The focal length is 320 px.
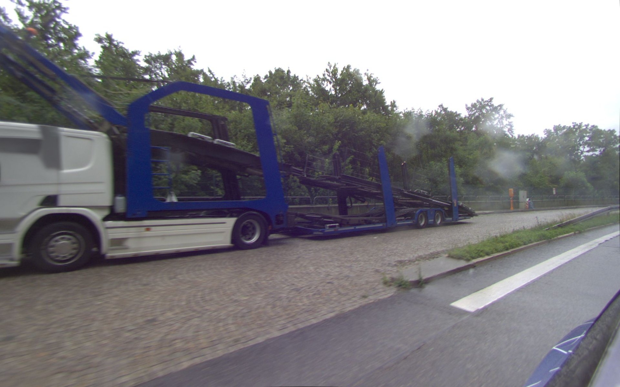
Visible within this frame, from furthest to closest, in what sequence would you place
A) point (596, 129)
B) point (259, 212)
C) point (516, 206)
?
point (596, 129) → point (516, 206) → point (259, 212)

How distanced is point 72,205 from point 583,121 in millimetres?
88089

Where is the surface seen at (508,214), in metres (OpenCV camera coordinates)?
(14.64, 1.69, 23.11)

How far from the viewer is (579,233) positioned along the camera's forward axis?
11.5 m

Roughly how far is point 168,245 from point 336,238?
516 centimetres

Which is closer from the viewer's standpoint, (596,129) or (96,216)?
(96,216)

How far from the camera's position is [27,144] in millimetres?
5591

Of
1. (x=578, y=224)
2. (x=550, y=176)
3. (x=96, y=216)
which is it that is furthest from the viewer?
(x=550, y=176)

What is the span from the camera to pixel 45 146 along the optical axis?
18.7 feet

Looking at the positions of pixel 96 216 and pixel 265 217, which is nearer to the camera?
pixel 96 216

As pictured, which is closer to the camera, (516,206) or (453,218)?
(453,218)

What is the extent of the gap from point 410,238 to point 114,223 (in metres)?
8.19

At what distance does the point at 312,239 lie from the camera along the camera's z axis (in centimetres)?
999

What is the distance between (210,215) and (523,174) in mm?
45775

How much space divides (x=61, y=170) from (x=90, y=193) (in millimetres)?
597

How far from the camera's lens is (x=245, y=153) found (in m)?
8.38

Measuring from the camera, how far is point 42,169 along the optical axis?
5.66m

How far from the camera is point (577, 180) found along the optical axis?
4299 centimetres

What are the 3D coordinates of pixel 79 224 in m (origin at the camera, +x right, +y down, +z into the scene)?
(-4.24, 0.63, 6.00)

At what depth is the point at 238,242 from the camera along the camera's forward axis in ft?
26.7

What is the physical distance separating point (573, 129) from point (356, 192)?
236ft

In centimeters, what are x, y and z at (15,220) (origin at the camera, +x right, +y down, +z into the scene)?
(-503, 52, 555)

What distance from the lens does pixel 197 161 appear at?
387 inches
